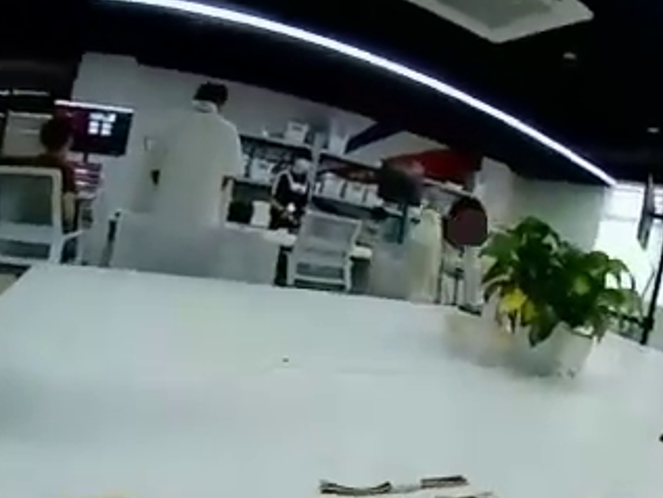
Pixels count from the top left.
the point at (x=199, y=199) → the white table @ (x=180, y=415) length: 222.1cm.
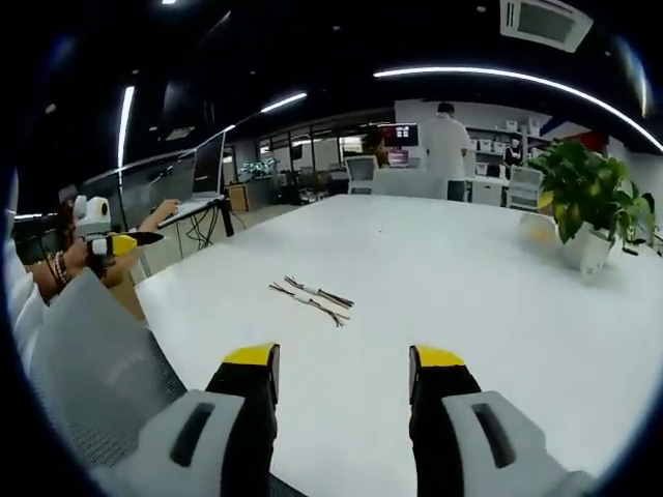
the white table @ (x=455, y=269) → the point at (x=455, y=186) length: 217.1cm.
